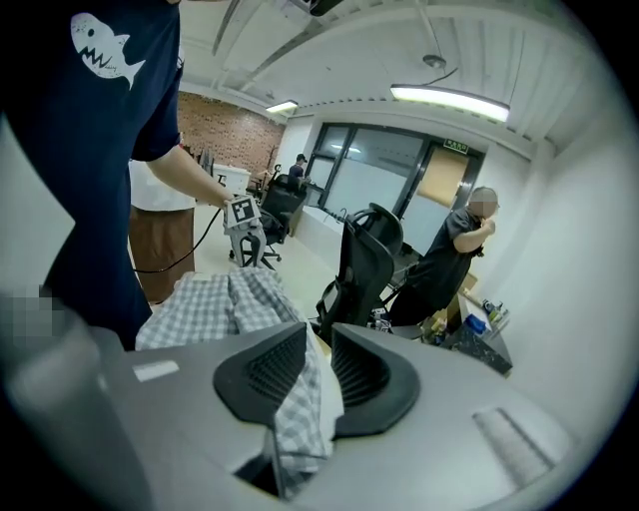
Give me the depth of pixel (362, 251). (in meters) 0.650
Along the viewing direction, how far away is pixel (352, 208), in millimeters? 2908
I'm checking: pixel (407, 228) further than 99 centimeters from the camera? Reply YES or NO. YES
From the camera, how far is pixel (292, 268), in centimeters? 202.9
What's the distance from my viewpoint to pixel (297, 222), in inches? 112.9
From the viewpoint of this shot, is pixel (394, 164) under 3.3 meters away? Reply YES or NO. YES
